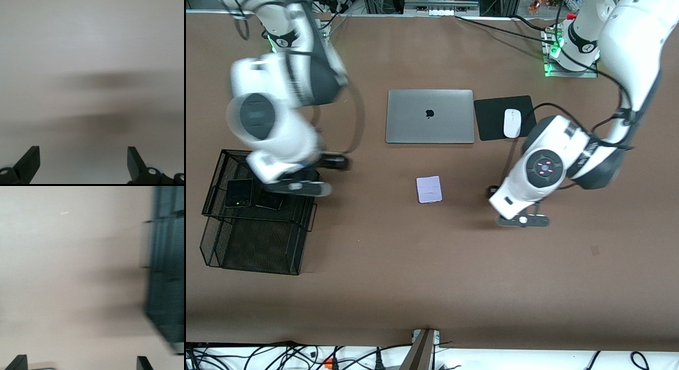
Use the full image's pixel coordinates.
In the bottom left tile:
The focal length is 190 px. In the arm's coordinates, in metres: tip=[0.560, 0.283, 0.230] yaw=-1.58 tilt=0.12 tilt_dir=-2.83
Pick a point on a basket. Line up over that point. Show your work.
Basket: at (167, 273)
Going straight down, the gripper lands at: (85, 295)
Error right in the picture ≈ 0.127 m
Error up in the picture ≈ 0.058 m
Picture right, in the arm's axes = (cos(yaw), sin(yaw)) = (cos(-1.58), sin(-1.58)) = (-0.009, -1.000)
Picture up, in the arm's axes = (-sin(yaw), cos(yaw)) = (1.000, -0.009)
Move = error right · picture right + error up · picture up = 0.127 · (-0.009, -1.000) + 0.058 · (1.000, -0.009) = (0.057, -0.128) m
New position = tip + move = (0.560, 0.283) + (0.057, -0.128) = (0.617, 0.155) m
Distance to move = √(0.057² + (-0.128)²) = 0.140 m
Lined up before moving (within 0.02 m)? 0.140 ≥ 0.02, so no
